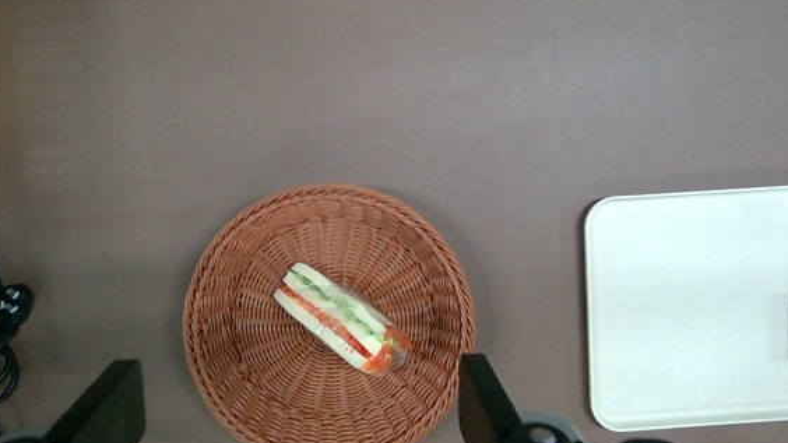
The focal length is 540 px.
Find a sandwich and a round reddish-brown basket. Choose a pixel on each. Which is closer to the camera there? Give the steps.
Sandwich: at (344, 319), depth ≈ 49.8 cm
Round reddish-brown basket: at (245, 259), depth ≈ 57.5 cm
Comparison: 49.8 < 57.5
Answer: sandwich
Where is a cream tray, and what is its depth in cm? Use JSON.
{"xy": [690, 313], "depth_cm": 60.3}
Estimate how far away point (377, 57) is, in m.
0.58
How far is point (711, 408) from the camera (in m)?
0.61
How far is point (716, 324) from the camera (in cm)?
60.5
